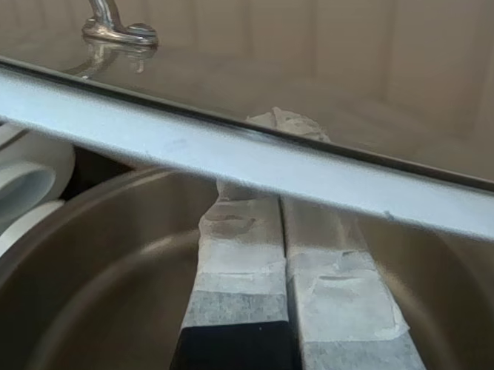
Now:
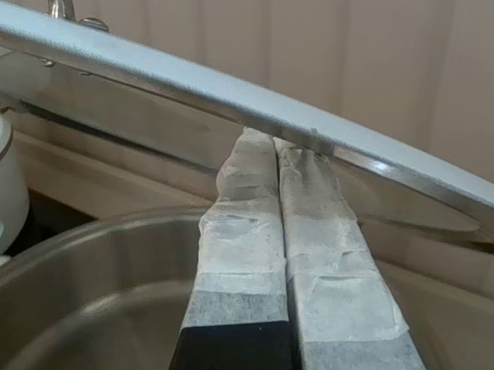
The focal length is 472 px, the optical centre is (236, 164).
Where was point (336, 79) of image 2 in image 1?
[388, 18]
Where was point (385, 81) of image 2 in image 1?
[442, 18]
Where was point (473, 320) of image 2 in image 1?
out of view
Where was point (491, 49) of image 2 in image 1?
out of view
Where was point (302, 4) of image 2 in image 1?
out of view
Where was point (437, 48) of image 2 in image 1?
out of view
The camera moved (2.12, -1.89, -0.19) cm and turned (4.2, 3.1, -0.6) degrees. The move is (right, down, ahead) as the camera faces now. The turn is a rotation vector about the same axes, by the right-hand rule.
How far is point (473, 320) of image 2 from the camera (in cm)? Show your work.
Match in image 1: out of view, so can't triangulate
Estimated depth ≈ 42.3 cm
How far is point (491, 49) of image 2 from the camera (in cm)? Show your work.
Match in image 1: out of view, so can't triangulate
Estimated depth ≈ 33.9 cm
